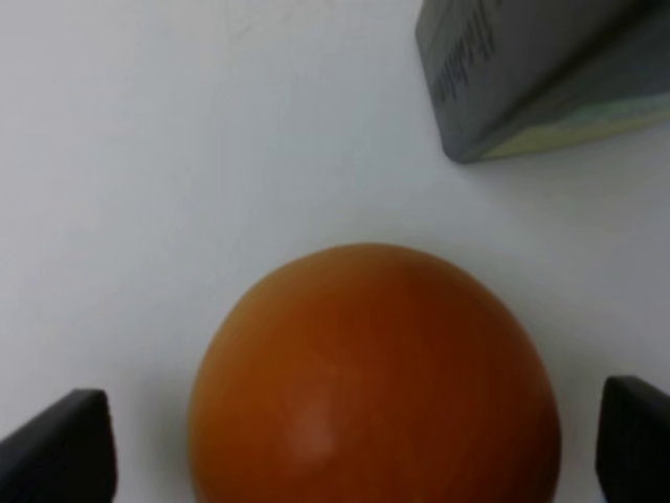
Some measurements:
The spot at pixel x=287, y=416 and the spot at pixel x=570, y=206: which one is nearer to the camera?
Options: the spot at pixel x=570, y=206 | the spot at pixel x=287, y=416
the spot at pixel x=287, y=416
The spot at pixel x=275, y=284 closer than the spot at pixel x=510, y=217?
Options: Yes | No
Yes
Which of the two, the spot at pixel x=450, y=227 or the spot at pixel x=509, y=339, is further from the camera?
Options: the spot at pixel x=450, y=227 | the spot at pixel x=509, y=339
the spot at pixel x=450, y=227
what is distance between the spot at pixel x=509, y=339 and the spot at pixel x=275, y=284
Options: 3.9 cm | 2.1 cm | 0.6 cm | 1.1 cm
3.9 cm
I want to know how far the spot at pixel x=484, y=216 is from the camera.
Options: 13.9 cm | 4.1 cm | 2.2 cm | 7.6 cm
13.9 cm
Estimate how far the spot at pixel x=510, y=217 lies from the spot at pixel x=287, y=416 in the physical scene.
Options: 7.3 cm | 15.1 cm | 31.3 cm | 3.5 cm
7.3 cm
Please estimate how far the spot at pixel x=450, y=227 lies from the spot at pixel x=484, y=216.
0.8 cm
